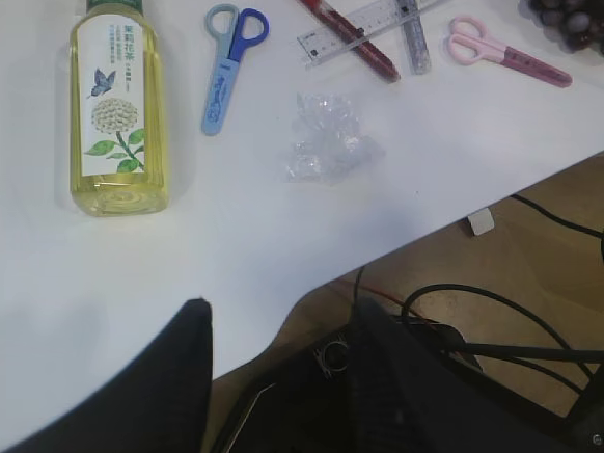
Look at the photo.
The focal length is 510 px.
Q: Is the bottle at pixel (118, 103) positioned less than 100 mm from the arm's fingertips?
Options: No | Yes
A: No
